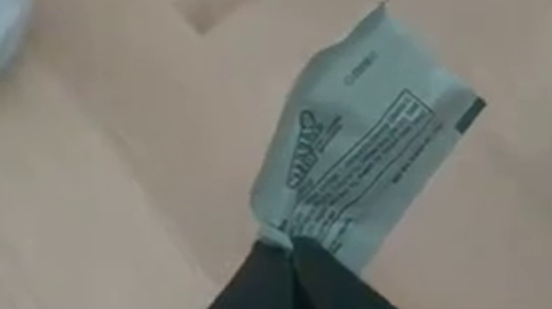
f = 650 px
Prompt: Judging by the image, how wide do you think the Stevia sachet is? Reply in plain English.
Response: From the image, the width of the Stevia sachet is estimated at 2.7 centimeters.

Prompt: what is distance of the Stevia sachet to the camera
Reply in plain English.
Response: The scene depth at the Stevia sachet is 10.9 centimeters.

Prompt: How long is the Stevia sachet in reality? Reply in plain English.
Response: In real life, the Stevia sachet is about 4.1 centimeters long.

